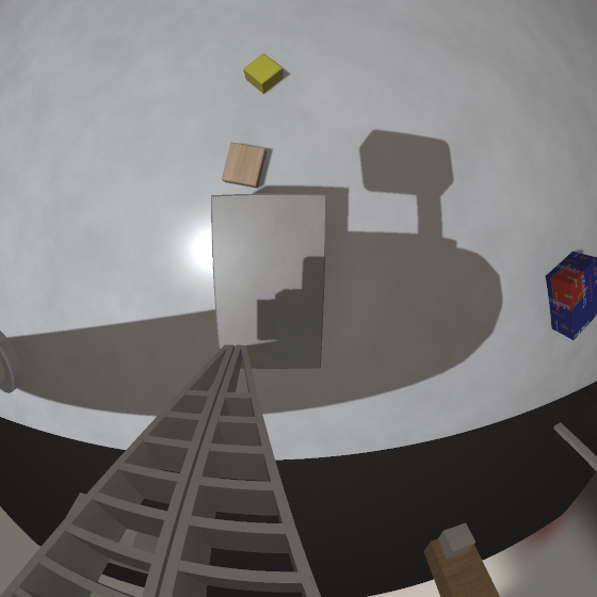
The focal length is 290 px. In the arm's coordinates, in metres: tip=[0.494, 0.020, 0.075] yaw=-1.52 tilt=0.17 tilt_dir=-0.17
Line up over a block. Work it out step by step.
Block: pixel (270, 276)
Where the gripper would land: (250, 307)
Error right in the image ≈ 0.011 m
Error up in the image ≈ 0.015 m
Image right, in the arm's axes = (cos(yaw), sin(yaw)) = (cos(-1.52), sin(-1.52)) = (0.051, -0.999)
Image up, in the arm's axes = (-sin(yaw), cos(yaw)) = (0.999, 0.051)
Move = error right × image right + error up × image up = 0.011 × (0.051, -0.999) + 0.015 × (0.999, 0.051) = (0.016, -0.010) m
Goal = tip + move = (0.494, 0.020) + (0.016, -0.010) = (0.510, 0.010) m
Length of the move = √(0.016² + (-0.010)²) = 0.019 m
Already lined up (within 0.02 m)? 0.019 < 0.02, so yes
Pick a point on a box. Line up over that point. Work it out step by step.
Box: pixel (573, 294)
Where the gripper would land: (250, 307)
Error right in the image ≈ 0.312 m
Error up in the image ≈ -0.009 m, after correcting for the viewing angle (in raw pixels, the point is above the landing spot)
Image right, in the arm's axes = (cos(yaw), sin(yaw)) = (cos(-1.52), sin(-1.52)) = (0.051, -0.999)
Image up, in the arm's axes = (-sin(yaw), cos(yaw)) = (0.999, 0.051)
Move = error right × image right + error up × image up = 0.312 × (0.051, -0.999) + (-0.009) × (0.999, 0.051) = (0.007, -0.312) m
Goal = tip + move = (0.494, 0.020) + (0.007, -0.312) = (0.501, -0.292) m
Length of the move = √(0.007² + (-0.312)²) = 0.312 m
Already lined up (within 0.02 m)? 0.312 ≥ 0.02, so no
